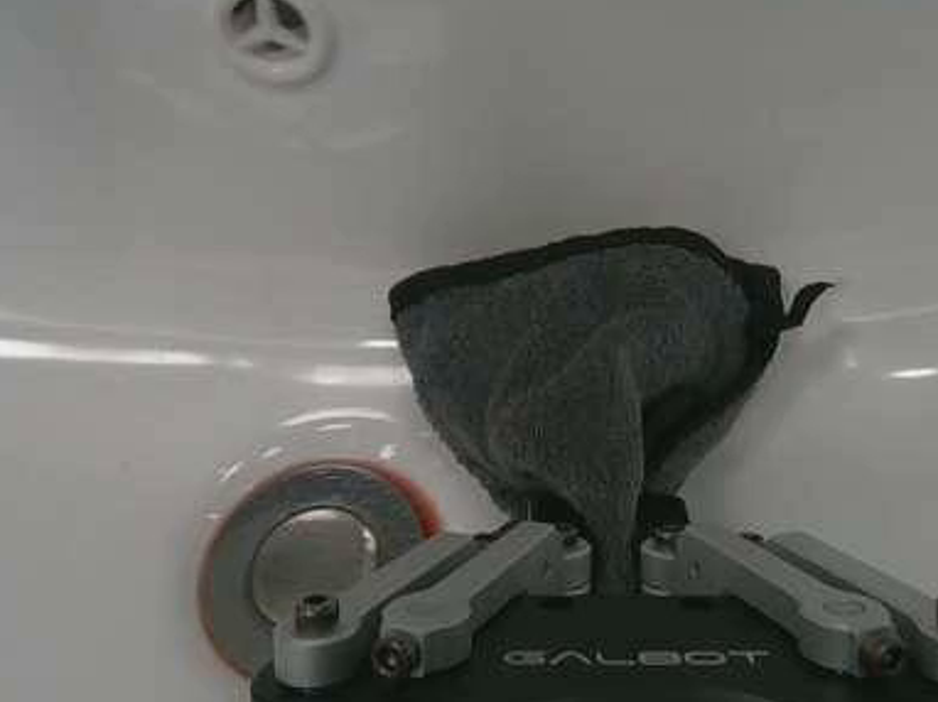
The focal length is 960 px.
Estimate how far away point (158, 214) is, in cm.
24.9
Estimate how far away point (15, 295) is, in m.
0.262
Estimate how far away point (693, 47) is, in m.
0.204
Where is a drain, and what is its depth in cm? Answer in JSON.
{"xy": [276, 33], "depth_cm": 21.1}
